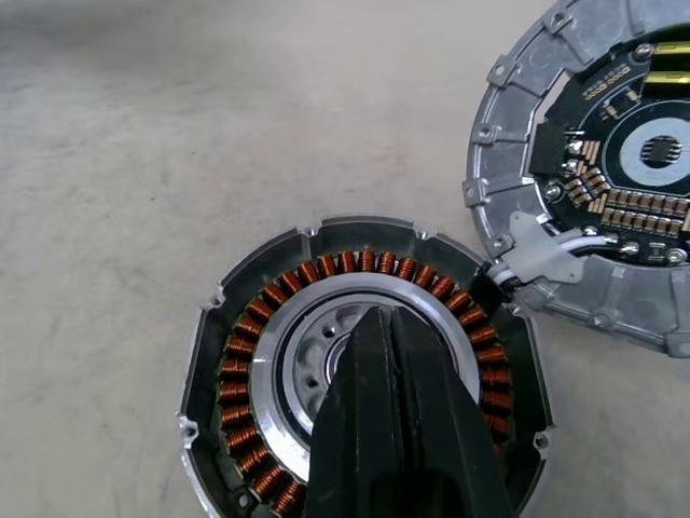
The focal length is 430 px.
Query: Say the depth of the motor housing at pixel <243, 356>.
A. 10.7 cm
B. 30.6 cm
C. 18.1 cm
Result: A
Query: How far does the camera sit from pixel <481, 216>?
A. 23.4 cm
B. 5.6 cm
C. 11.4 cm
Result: C
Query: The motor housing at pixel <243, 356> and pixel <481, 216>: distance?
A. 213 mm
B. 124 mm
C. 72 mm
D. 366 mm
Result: C
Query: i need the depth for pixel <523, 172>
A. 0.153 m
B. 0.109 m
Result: B
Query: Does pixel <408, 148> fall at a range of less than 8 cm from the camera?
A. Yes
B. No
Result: B
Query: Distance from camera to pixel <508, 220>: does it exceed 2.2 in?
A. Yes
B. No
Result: A
